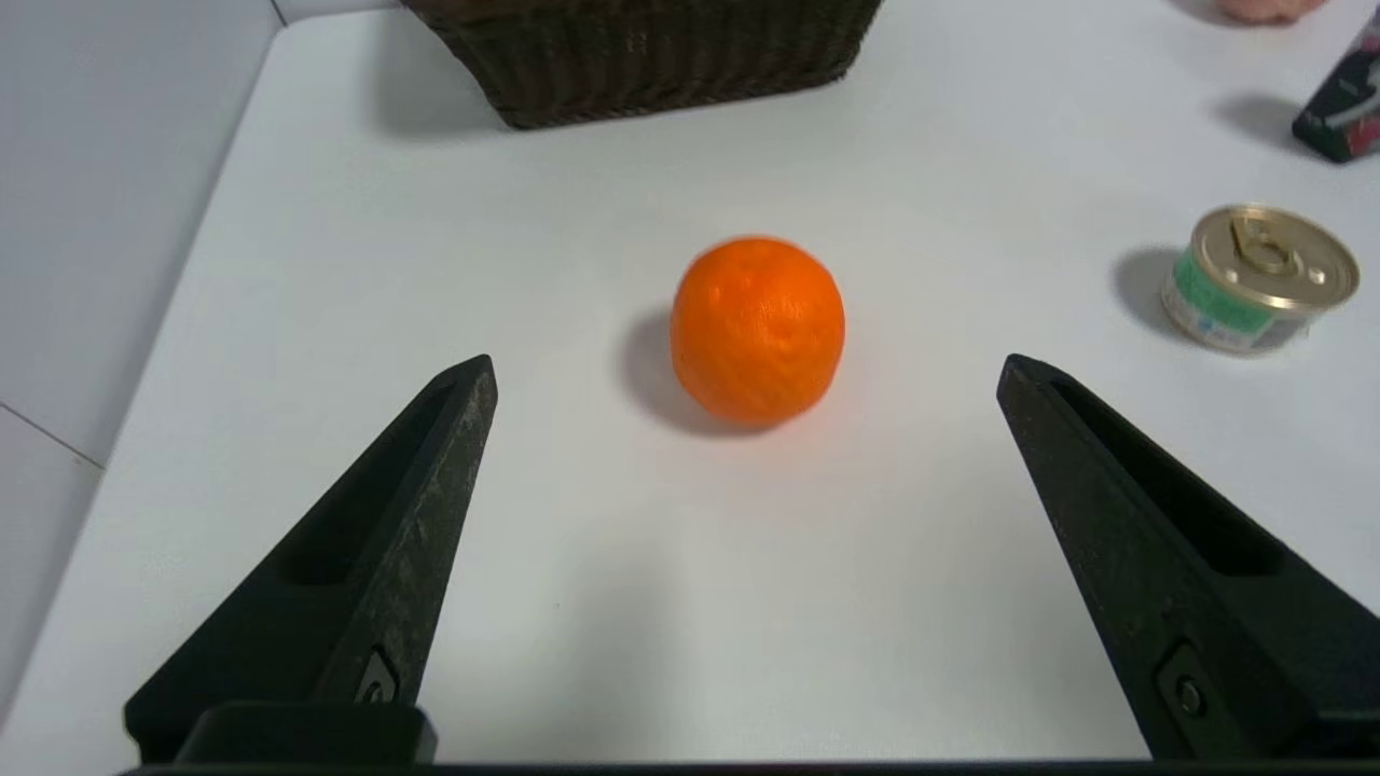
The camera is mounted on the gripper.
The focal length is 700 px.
To fit around the orange, the fingers should spread 0.07 m.
The camera sees the orange at a depth of 0.26 m.
